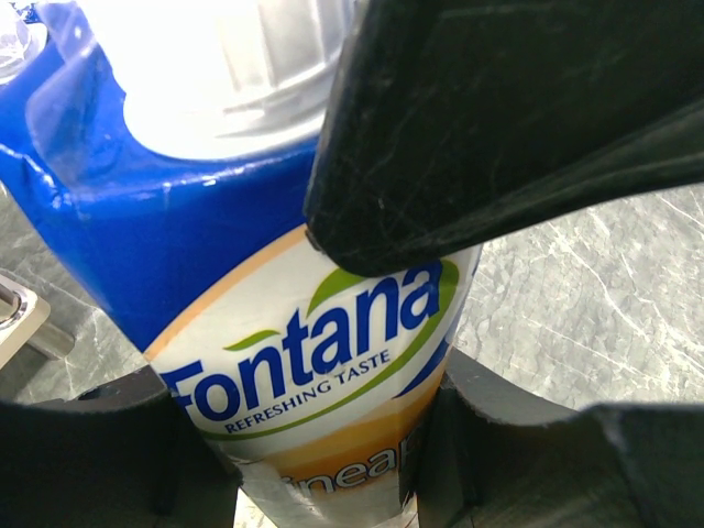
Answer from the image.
Looking at the point at (699, 352) and the yellow pineapple juice carton at (319, 342), the one further back is the point at (699, 352).
The camera sees the point at (686, 193) at a depth of 41.9 centimeters.
Of the pair the point at (213, 389) and the point at (677, 36), the one farther out is the point at (213, 389).
